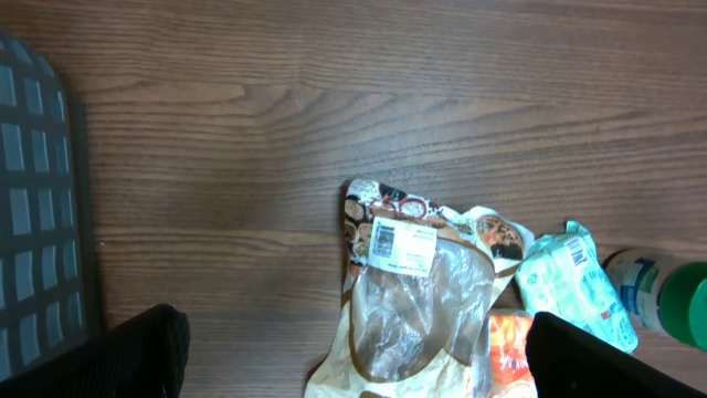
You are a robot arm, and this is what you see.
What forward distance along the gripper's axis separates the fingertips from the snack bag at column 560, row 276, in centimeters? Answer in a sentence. The along-axis distance from the fingertips to the snack bag at column 560, row 276 works out to 18.1 centimeters.
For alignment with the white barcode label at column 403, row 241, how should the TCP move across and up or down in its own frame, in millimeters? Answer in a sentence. In the tool frame, pointing the fingers straight at the white barcode label at column 403, row 241 calls for a shift of 37 millimeters right and 75 millimeters down.
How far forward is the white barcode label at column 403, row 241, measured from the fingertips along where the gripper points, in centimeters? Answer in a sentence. Ignoring sideways offset, the white barcode label at column 403, row 241 is ahead of the fingertips along the approach axis by 15.9 centimeters.
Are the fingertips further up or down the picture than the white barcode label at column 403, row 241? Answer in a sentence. The fingertips are further down in the picture.
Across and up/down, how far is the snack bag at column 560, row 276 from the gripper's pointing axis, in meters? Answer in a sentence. The sideways and vertical offset from the gripper's axis to the snack bag at column 560, row 276 is 0.180 meters right and 0.125 meters down.
